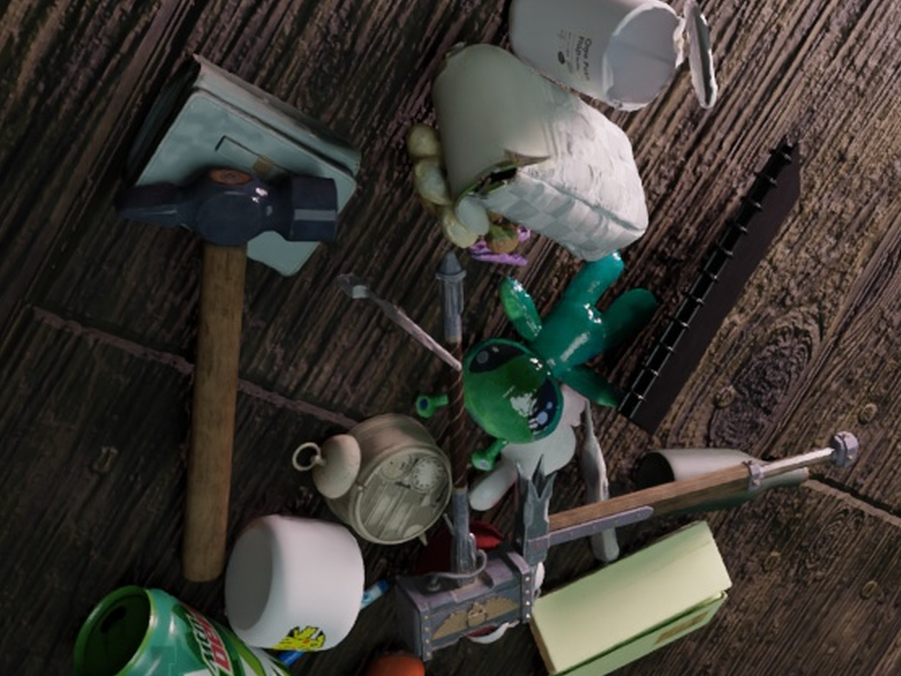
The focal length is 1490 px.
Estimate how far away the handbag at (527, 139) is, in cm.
100.8
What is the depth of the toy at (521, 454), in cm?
116.4
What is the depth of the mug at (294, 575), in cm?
106.6
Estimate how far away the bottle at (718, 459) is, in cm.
128.6
